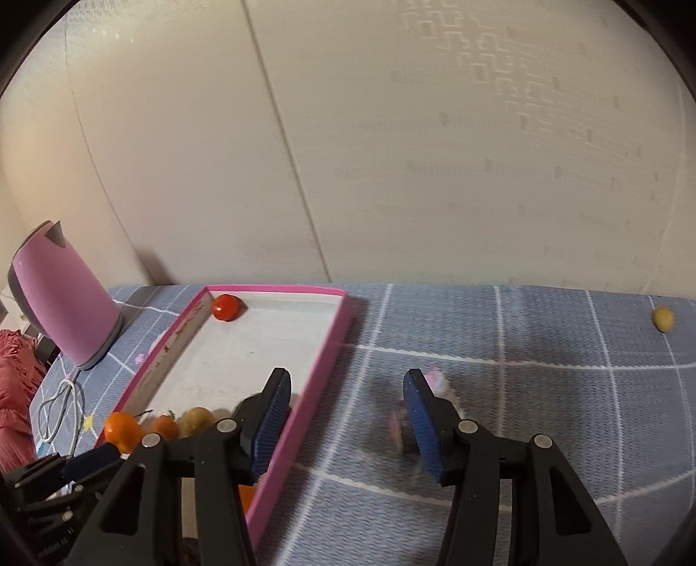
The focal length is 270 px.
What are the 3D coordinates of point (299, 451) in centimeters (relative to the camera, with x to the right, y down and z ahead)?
(-3.1, 9.8, 15.7)

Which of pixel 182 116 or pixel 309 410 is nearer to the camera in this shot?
pixel 309 410

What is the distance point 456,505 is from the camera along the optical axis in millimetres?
47

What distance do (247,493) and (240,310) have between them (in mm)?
200

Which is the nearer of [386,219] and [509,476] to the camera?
[509,476]

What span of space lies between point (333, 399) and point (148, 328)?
305 millimetres

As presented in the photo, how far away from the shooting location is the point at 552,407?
0.131 metres

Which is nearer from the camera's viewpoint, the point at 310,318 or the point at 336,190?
the point at 336,190

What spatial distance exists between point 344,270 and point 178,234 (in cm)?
25.1

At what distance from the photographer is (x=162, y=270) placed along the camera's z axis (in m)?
0.397

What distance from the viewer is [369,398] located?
0.178m

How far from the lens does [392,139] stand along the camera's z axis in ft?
0.580

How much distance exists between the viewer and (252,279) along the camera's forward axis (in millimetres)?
337

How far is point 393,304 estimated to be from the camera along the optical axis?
9.45 inches

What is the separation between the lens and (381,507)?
120 millimetres

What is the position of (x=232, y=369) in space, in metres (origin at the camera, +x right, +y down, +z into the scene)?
(-0.103, 0.060, 0.222)

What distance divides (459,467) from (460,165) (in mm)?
198
